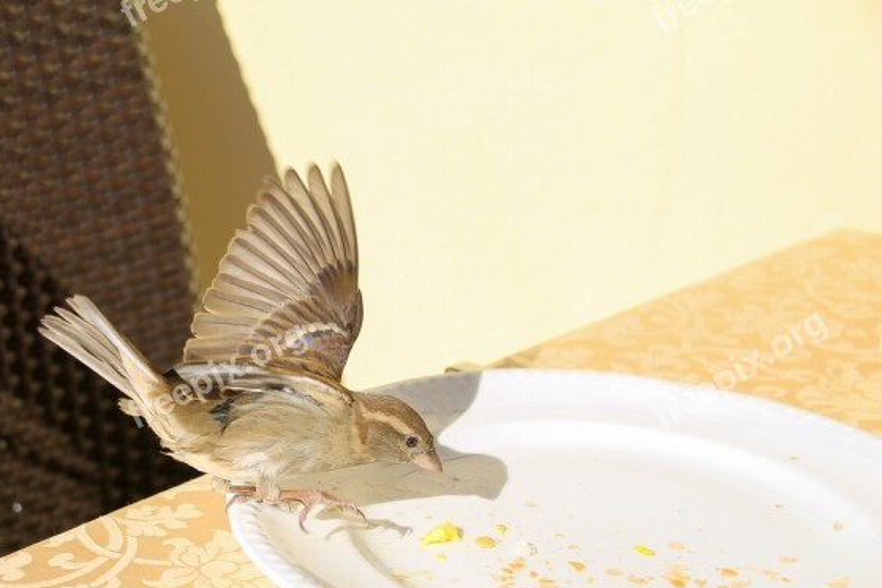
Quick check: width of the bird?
Around 11.2 centimeters
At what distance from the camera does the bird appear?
Around 62.7 centimeters
